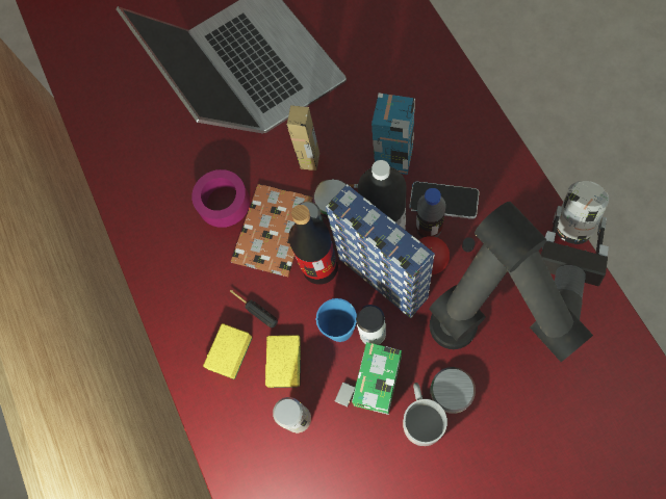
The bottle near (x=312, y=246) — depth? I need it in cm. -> 122
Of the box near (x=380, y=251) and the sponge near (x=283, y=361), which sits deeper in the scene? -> sponge
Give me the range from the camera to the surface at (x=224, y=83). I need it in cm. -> 156
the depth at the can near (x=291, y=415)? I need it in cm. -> 120
